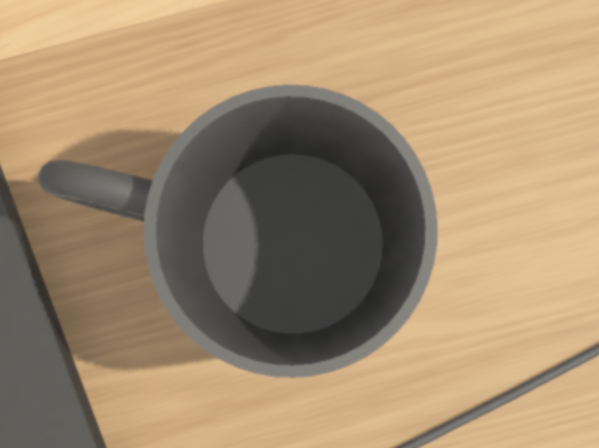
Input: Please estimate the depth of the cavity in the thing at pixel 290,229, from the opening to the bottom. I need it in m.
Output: 0.07 m
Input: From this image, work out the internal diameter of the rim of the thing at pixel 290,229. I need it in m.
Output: 0.07 m
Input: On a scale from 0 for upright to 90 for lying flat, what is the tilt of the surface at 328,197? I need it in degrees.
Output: 90°
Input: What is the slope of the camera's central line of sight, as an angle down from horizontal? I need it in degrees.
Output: 86°
